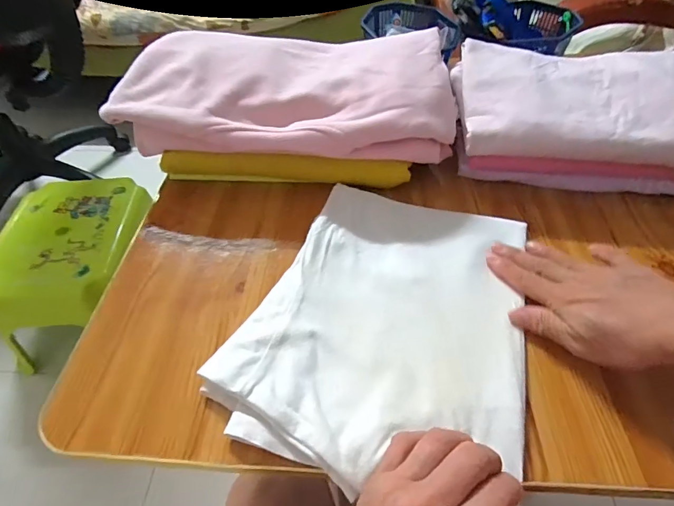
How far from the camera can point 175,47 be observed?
461mm

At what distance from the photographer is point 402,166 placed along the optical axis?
1.429 feet

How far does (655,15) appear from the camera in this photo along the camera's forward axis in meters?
0.637

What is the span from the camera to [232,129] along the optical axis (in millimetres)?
409

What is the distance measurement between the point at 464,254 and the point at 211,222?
255 mm

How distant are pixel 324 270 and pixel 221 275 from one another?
0.095m

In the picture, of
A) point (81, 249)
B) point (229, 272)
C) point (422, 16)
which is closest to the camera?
point (229, 272)

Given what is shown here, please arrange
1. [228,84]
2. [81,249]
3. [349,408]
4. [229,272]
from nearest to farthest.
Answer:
[349,408] < [229,272] < [228,84] < [81,249]

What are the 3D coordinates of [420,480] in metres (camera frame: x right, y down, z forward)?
(0.045, 0.123, 0.228)

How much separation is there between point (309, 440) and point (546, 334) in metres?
0.192

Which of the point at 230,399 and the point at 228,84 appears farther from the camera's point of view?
the point at 228,84

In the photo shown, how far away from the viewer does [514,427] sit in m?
0.279

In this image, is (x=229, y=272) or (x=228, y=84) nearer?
(x=229, y=272)

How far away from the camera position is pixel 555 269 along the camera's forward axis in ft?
1.134

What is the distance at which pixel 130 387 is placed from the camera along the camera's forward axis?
1.018 ft

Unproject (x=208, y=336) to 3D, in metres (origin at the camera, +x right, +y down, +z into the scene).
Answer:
(-0.105, 0.068, 0.341)

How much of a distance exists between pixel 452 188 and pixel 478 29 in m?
0.250

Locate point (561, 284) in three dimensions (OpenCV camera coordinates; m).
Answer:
(0.175, 0.025, 0.328)

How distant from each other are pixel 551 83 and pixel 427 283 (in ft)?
0.877

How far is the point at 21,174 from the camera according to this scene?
115.5 centimetres

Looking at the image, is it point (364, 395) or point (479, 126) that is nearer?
point (364, 395)

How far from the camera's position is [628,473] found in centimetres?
26.4

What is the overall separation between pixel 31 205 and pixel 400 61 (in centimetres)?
85.8
